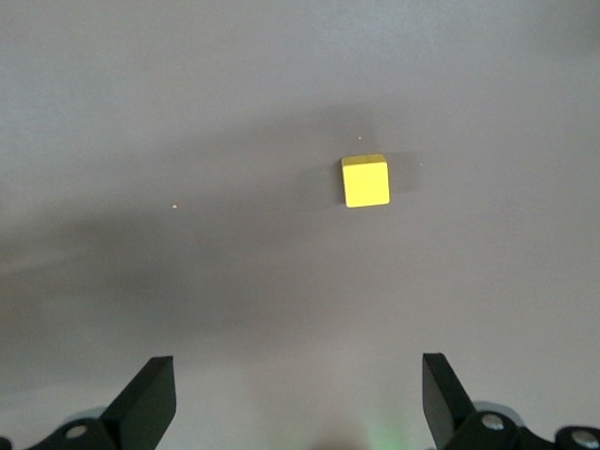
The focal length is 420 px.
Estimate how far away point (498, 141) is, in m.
0.50
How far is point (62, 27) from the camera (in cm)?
46.4
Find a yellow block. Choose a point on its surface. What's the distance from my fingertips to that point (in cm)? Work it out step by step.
Where the fingertips would meet: pixel (298, 362), depth ≈ 16.4 cm
Yellow block: pixel (366, 180), depth ≈ 46.7 cm
Forward = object depth − fingertip depth = 46.7 − 16.4 = 30.3 cm
Right of the fingertips ≈ 5.5 cm
Down from the fingertips ≈ -9.1 cm
Distance = √(forward² + right² + down²) = √(30.3² + 5.5² + (-9.1)²) = 32.1 cm
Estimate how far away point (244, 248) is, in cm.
54.8
